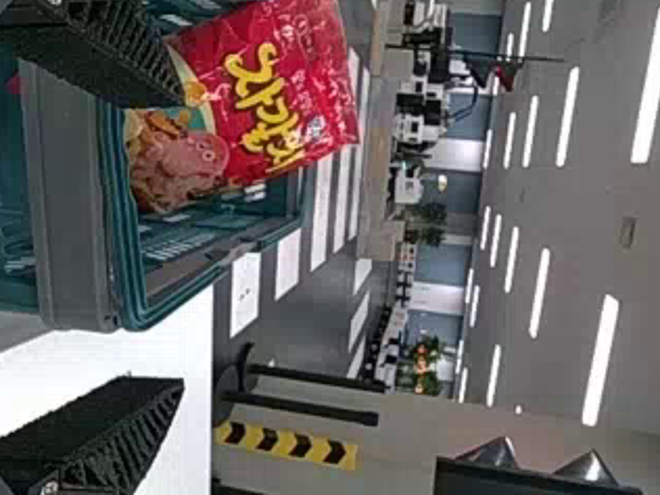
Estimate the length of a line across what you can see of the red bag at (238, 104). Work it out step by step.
Real size ≈ 14.1 cm
Edge pixels: (212, 22), (261, 177)
Apparent size = √((261 - 212)² + (177 - 22)²) = 163 px
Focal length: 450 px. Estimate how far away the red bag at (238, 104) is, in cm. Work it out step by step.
Depth = focal length · real size / apparent size = 450 · 14.1 / 163 = 38.9 cm
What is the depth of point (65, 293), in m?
0.202
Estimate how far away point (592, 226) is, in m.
4.656
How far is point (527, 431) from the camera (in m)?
2.775
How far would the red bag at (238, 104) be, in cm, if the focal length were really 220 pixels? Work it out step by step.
Depth = focal length · real size / apparent size = 220 · 14.1 / 163 = 19.0 cm
